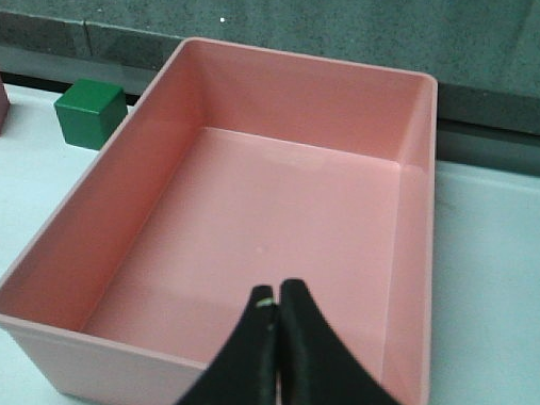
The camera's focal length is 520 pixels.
How far into the scene is pixel (62, 150), counting from the camera? Round it.
Measured from the camera, pixel (62, 150) is 0.53 m away.
What depth would a depth sensor at the camera report for pixel (82, 70)? Round it.
Judging by eye, pixel (82, 70) is 0.57 m from the camera.
From where the camera stands, is pixel (294, 302) or pixel (284, 91) closer?
Of pixel (294, 302) and pixel (284, 91), the shallower in depth is pixel (294, 302).
I need to know if pixel (264, 164) is closer than 1 m to the camera. Answer yes or no.
yes
Find the distance between pixel (227, 245) and the camera. Round it.
From the viewpoint of this photo, pixel (227, 245) is 0.45 m away.
Report the depth value at pixel (3, 311). Round it.
The distance between the lens and pixel (3, 311) is 0.30 m.
Roughly how far is pixel (227, 245) from pixel (284, 91) in the actual scene? Round it.
Measured point to point, pixel (227, 245) and pixel (284, 91) are 0.17 m apart.
